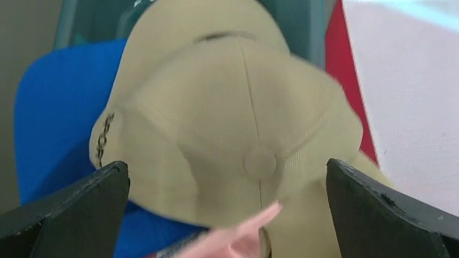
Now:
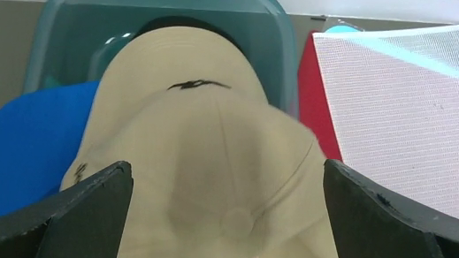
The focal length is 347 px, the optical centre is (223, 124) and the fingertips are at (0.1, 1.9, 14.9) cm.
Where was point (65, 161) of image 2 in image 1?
[94, 112]
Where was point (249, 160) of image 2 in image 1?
[273, 106]
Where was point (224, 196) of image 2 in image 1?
[247, 140]
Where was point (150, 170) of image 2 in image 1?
[174, 117]
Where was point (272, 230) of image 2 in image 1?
[294, 173]
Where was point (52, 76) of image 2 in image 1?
[81, 35]
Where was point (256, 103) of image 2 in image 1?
[280, 55]
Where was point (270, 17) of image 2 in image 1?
out of view
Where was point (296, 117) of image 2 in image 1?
[322, 71]
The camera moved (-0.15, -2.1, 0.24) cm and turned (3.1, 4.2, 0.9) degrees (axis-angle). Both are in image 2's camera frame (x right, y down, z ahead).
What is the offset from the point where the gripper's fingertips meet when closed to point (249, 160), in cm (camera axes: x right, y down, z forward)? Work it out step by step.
Same point in image 1: (273, 106)
Lens distortion: small
Corrected for the turn = (273, 106) rotated by (-3.1, -4.2, -0.9) degrees = (247, 124)
Shift in y = 124 - 160 = -36 px
Pixels from centre = 124 - 124 = 0 px
Depth = (focal length * move down - pixels from centre * move ahead) / shift = (347 * (-2.1) - 0 * 0.24) / (-36) = (-728.7 - 0) / (-36) = -728.7 / (-36) = 20.2 cm
Right of the camera = (x - centre x) * depth / focal length = (249 - 223) * 20.2 / 347 = 1.5 cm
Down from the camera = (y - centre y) * depth / focal length = (160 - 124) * 20.2 / 347 = 2.1 cm
Offset = (right, down, depth) - fingertips = (1.5, 2.1, 20.2) - (0.1, 1.9, 14.9) = (1.4, 0.2, 5.3) cm
Is that point where the fingertips would close? no
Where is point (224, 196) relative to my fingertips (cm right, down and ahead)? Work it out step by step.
Same point in image 1: (247, 140)
Lens distortion: small
Corrected for the turn = (247, 140) rotated by (-3.1, -4.2, -0.9) degrees = (222, 159)
Shift in y = 159 - 196 = -37 px
Pixels from centre = 159 - 124 = 35 px
Depth = (focal length * move down - pixels from centre * move ahead) / shift = (347 * (-2.1) - 35 * 0.24) / (-37) = (-728.7 - 8.4) / (-37) = -737.1 / (-37) = 19.9 cm
Right of the camera = (x - centre x) * depth / focal length = (224 - 223) * 19.9 / 347 = 0.1 cm
Down from the camera = (y - centre y) * depth / focal length = (196 - 124) * 19.9 / 347 = 4.1 cm
Offset = (right, down, depth) - fingertips = (0.1, 4.1, 19.9) - (0.1, 1.9, 14.9) = (0.0, 2.2, 5.0) cm
Is that point where the fingertips would close? no
